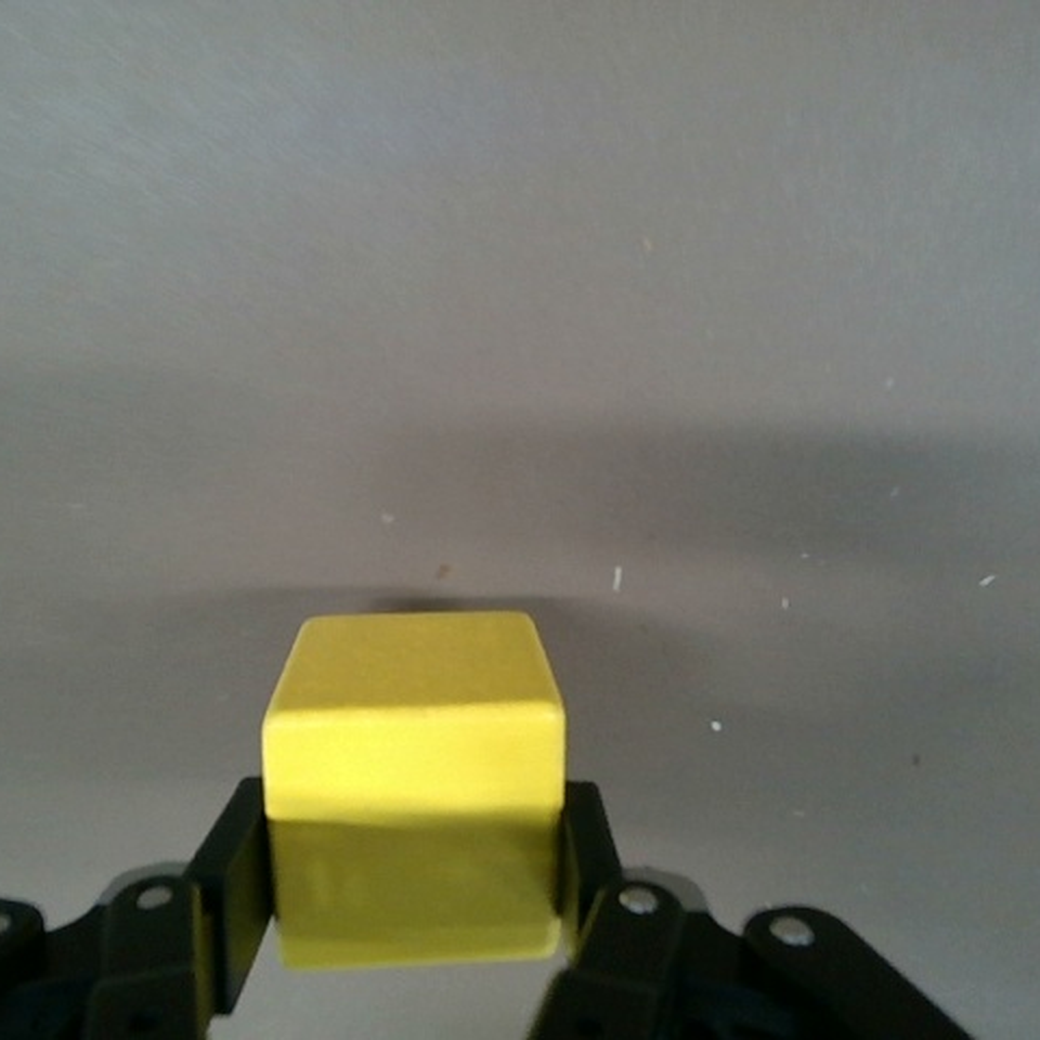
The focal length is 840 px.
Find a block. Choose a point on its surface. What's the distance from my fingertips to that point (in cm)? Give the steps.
Where the fingertips would meet: at (424, 828), depth ≈ 16.4 cm
Block: at (412, 802), depth ≈ 13.9 cm
Forward = object depth - fingertip depth = 13.9 - 16.4 = -2.5 cm
Right of the fingertips ≈ 0.0 cm
Down from the fingertips ≈ -1.3 cm
Straight-line distance = sqrt(forward^2 + right^2 + down^2) = sqrt((-2.5)^2 + 0.0^2 + (-1.3)^2) = 2.8 cm
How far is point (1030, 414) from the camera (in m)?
0.198
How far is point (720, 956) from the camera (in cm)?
10.9
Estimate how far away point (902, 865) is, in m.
0.231
